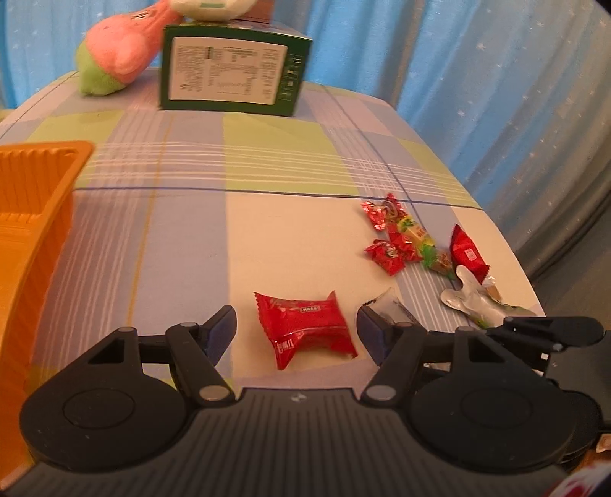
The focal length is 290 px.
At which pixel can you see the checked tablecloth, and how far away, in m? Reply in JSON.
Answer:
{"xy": [229, 172], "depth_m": 0.286}

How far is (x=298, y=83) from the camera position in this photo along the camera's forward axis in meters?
0.367

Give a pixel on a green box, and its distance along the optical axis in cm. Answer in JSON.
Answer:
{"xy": [233, 73], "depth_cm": 33.3}

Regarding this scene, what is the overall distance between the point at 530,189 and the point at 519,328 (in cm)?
95.2

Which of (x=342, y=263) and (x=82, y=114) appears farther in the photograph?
(x=82, y=114)

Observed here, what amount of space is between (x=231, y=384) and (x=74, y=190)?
0.775 ft

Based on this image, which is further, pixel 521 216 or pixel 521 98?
pixel 521 216

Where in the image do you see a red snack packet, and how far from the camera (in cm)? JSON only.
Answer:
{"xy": [306, 329], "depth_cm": 17.0}

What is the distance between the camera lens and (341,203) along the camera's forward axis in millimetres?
298

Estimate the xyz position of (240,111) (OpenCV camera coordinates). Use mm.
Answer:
(-85, -189, 378)

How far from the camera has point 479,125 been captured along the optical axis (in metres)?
0.664

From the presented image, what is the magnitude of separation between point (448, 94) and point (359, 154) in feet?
1.662

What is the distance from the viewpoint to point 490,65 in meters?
0.512

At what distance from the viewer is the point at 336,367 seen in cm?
18.3

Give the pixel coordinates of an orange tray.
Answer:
(34, 214)

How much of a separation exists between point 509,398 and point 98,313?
8.75 inches

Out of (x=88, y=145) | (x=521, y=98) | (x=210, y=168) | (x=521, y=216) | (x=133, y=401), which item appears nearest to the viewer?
(x=133, y=401)

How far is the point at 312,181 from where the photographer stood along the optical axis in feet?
1.019

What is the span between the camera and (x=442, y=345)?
0.083 m

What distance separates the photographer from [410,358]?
74 millimetres

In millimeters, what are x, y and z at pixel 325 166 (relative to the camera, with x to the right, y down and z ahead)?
(33, -90, 337)
